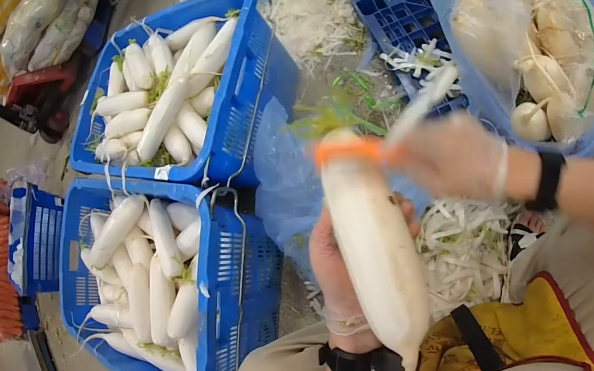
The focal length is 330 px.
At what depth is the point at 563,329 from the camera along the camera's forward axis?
26.4 cm

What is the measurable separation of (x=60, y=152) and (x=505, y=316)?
2.461 meters

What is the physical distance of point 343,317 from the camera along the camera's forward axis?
289mm

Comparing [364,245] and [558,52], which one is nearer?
[364,245]

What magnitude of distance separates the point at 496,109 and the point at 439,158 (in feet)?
1.164

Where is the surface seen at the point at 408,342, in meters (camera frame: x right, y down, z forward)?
(0.088, 0.132, 0.238)

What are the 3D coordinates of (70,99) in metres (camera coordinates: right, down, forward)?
(-1.712, -0.592, 1.948)

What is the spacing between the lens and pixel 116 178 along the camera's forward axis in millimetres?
724

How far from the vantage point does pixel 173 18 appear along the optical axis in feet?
2.672

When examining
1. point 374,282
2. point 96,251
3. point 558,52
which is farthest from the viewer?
point 96,251

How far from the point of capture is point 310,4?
3.252ft

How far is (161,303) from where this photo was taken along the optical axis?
25.90 inches

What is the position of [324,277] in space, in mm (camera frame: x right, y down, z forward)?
(24, 86, 296)

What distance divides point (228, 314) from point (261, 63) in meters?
0.552

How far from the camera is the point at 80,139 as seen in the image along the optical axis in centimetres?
90.6

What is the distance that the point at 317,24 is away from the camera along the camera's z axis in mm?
961

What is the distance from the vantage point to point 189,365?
24.17 inches

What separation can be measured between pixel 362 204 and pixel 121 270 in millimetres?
722

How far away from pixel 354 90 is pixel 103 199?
33.60 inches

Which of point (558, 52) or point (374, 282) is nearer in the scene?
point (374, 282)

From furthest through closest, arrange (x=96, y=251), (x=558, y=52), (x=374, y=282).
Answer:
(x=96, y=251) → (x=558, y=52) → (x=374, y=282)

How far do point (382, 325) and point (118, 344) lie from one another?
78.9 centimetres
